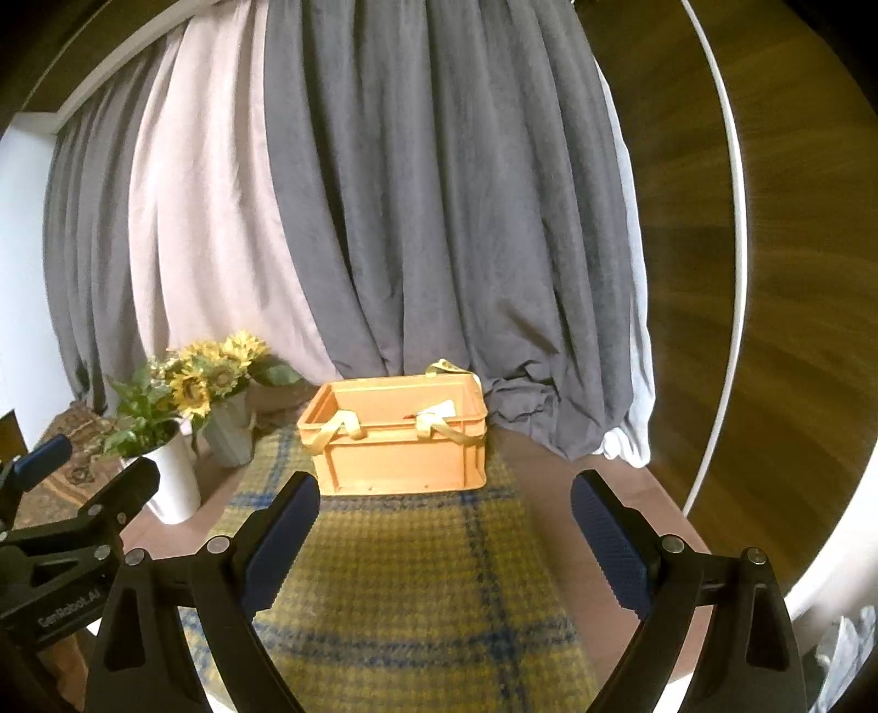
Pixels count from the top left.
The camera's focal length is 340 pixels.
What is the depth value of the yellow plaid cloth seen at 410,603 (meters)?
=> 0.336 meters.
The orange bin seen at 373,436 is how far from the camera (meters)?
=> 0.492 meters.
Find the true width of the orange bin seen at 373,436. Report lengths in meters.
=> 0.280 meters.
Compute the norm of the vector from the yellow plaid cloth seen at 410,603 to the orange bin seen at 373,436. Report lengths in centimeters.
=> 24.6 centimeters.
